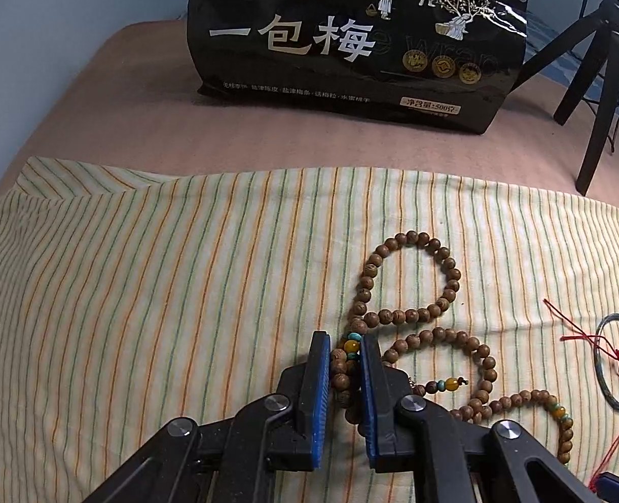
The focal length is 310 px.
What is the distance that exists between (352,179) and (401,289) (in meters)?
0.068

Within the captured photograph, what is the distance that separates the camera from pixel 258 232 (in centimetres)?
15.4

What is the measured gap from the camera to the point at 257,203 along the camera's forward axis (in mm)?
162

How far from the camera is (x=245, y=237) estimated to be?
0.502ft

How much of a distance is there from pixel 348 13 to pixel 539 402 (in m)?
0.249

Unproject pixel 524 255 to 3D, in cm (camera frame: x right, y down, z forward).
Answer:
(12.4, 0.1, 15.1)

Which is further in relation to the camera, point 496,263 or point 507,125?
point 507,125

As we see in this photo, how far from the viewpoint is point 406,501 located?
0.307 ft

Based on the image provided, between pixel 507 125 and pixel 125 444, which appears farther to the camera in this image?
pixel 507 125

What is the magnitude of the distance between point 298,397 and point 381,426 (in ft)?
0.083

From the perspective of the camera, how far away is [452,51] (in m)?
0.160

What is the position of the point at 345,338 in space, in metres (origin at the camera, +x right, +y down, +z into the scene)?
(0.015, 0.037, 0.130)

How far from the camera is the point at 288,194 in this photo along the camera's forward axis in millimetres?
165

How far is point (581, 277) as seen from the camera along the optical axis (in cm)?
14.4

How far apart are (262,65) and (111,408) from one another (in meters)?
0.218

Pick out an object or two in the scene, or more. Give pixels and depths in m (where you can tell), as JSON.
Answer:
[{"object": "tripod", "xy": [611, 87]}, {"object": "striped cloth", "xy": [139, 273], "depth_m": 0.141}, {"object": "black snack bag", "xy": [357, 30], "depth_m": 0.162}]

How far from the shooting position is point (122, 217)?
0.515 ft

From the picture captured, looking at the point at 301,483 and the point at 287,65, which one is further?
the point at 287,65
